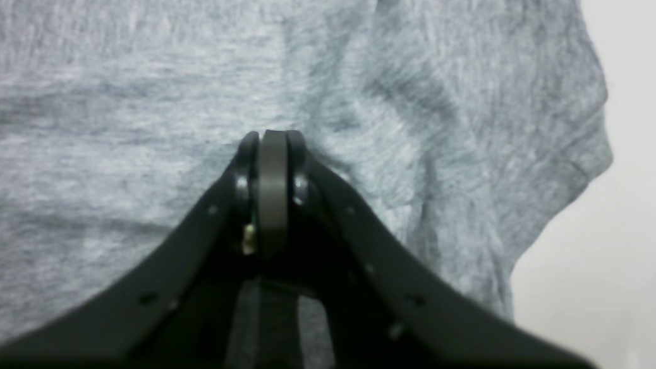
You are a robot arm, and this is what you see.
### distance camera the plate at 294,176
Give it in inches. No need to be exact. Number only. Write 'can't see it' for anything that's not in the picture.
can't see it

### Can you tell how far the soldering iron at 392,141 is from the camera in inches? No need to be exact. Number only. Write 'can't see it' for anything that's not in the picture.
can't see it

